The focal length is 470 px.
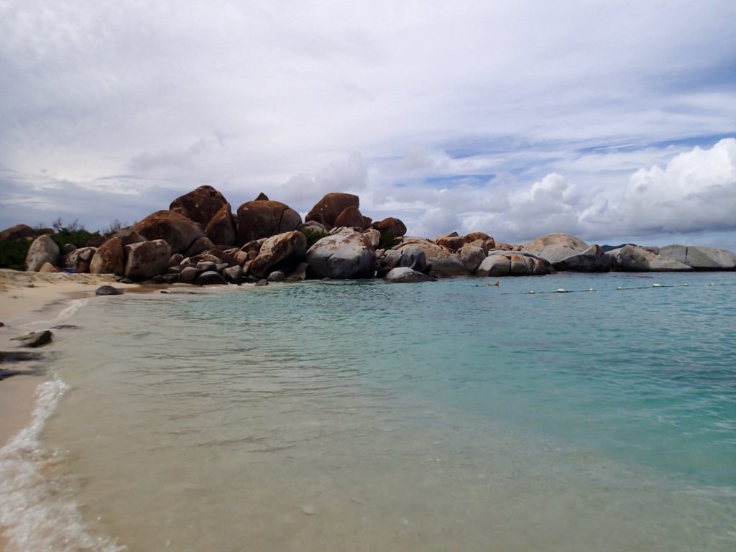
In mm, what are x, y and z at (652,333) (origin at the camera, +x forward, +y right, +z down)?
(8227, 5038, 1023)

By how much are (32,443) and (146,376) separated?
183cm

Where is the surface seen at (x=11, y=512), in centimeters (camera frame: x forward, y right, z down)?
(221, -170, 113)

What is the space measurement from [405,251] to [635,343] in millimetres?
17847

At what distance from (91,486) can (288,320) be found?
7549 millimetres

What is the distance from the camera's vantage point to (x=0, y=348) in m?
5.61

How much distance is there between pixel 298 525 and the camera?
224cm

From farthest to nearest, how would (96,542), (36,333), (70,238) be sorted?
(70,238)
(36,333)
(96,542)

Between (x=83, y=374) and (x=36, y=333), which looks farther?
(x=36, y=333)

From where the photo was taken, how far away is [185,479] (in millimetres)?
2615

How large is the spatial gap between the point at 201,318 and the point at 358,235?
14.7 meters

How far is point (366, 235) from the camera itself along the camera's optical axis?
1095 inches

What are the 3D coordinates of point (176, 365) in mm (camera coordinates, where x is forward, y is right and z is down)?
(5520, -2272, 1061)

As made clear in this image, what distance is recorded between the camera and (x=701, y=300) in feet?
45.9

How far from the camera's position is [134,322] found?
8.80 m

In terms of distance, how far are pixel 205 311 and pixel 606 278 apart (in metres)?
21.2

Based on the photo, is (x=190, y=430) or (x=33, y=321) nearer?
(x=190, y=430)

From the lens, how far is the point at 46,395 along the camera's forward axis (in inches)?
162

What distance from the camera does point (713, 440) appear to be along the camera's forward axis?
3.48m

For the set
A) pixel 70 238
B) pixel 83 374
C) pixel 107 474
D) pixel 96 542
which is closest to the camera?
pixel 96 542

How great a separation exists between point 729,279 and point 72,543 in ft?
95.5

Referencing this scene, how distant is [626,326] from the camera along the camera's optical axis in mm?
9055

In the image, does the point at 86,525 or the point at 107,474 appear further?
the point at 107,474
